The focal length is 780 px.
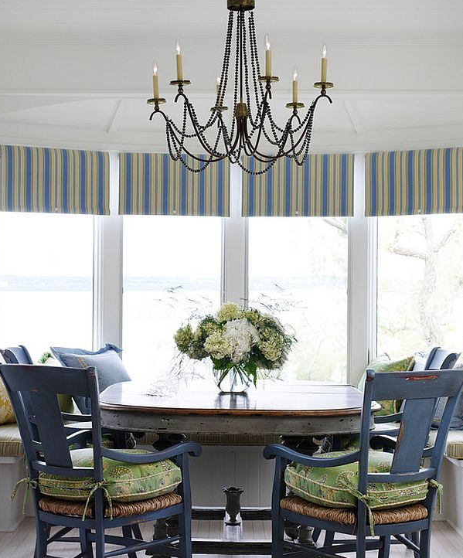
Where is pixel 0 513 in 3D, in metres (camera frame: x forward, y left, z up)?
(4.30, 1.28, -1.30)

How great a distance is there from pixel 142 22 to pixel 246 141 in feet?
5.39

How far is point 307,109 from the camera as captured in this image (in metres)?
5.29

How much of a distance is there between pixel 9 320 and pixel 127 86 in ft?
5.80

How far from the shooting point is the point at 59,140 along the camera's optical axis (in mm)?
5376

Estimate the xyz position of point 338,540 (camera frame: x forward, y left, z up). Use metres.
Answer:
(3.89, -0.54, -1.31)

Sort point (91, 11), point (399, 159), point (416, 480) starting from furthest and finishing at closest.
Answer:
point (399, 159), point (91, 11), point (416, 480)

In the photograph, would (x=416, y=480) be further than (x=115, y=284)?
No

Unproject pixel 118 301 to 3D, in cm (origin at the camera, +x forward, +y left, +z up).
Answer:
(549, 80, -16)

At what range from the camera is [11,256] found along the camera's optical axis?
5314 mm

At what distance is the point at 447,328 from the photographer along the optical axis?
17.5ft

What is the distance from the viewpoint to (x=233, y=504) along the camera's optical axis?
3.77 m

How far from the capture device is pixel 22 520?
446 cm

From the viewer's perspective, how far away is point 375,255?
5543 mm

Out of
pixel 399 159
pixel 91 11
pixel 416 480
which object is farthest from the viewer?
pixel 399 159

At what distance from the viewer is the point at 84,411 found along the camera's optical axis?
14.6ft

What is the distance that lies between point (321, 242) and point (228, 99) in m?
1.22

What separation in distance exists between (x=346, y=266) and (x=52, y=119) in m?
2.29

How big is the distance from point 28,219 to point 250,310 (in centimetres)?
228

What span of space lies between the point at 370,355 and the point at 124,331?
1749mm

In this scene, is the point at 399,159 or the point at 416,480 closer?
the point at 416,480

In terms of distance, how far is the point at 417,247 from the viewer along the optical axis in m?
5.45
